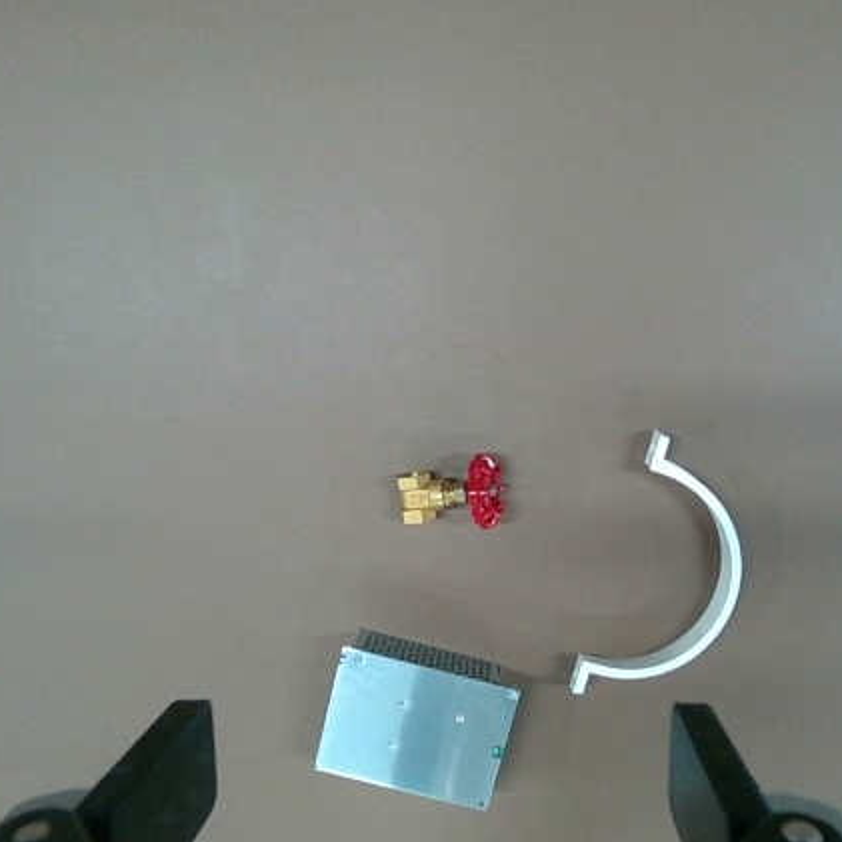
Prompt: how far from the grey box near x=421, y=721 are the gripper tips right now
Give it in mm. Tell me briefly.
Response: 410 mm from the fingertips.

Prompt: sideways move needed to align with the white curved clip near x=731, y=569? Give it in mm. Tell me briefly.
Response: Close to 180 mm to the right.

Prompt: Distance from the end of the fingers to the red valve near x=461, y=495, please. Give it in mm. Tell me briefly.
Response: The red valve near x=461, y=495 is 379 mm away.

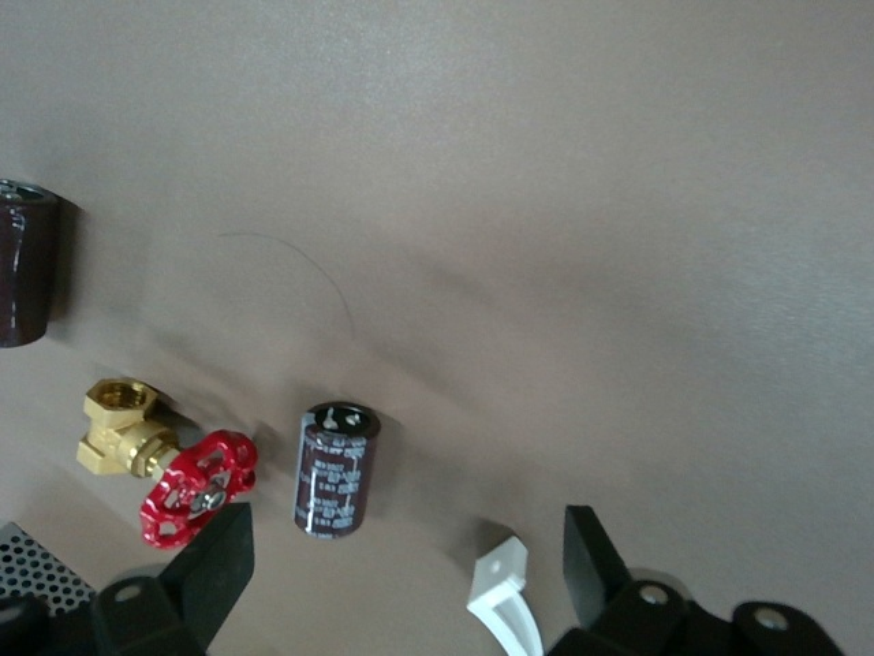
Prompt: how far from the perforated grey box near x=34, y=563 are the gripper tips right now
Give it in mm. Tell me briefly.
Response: 232 mm from the fingertips.

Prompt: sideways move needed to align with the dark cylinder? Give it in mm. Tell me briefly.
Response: Close to 152 mm to the left.

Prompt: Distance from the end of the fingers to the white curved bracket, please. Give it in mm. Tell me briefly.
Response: The white curved bracket is 64 mm away.

